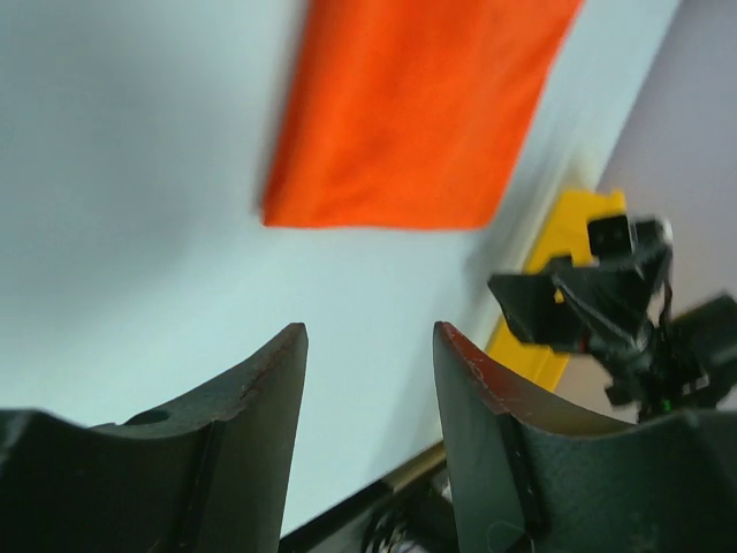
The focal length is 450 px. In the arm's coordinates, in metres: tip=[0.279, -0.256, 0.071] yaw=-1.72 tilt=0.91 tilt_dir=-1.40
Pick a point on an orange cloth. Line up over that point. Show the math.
Orange cloth: pixel (412, 98)
Spot straight below the gripper: (248, 261)
Offset right in the picture: about 0.090 m
Offset up in the picture: about 0.047 m
Picture right, in the arm's axes = (cos(yaw), sin(yaw)) = (cos(-1.72), sin(-1.72)) = (-0.149, -0.989)
Picture up, in the arm's axes = (-sin(yaw), cos(yaw)) = (0.989, -0.149)
Move = offset right * picture right + offset up * picture up = 0.090 * (-0.149, -0.989) + 0.047 * (0.989, -0.149) = (0.033, -0.096) m
Target = tip + move = (0.279, -0.256) + (0.033, -0.096) = (0.312, -0.352) m
Distance to move = sqrt(0.033^2 + (-0.096)^2) = 0.102 m
Already lined up (within 0.02 m)? 0.102 >= 0.02, so no
